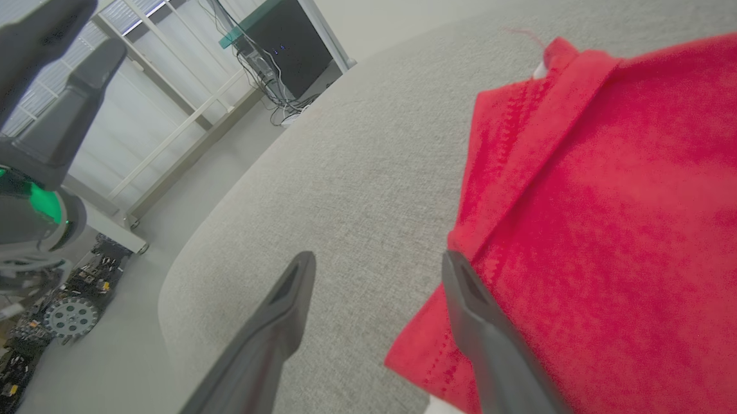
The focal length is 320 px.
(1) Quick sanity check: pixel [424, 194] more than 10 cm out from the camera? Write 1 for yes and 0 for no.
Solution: 1
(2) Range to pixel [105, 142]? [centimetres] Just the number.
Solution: 179.6
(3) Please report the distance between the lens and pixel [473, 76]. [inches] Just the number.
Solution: 9.4
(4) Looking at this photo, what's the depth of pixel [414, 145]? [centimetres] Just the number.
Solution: 21.7
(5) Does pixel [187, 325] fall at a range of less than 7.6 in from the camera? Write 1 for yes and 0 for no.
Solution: 0
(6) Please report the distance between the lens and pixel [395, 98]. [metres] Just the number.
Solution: 0.301
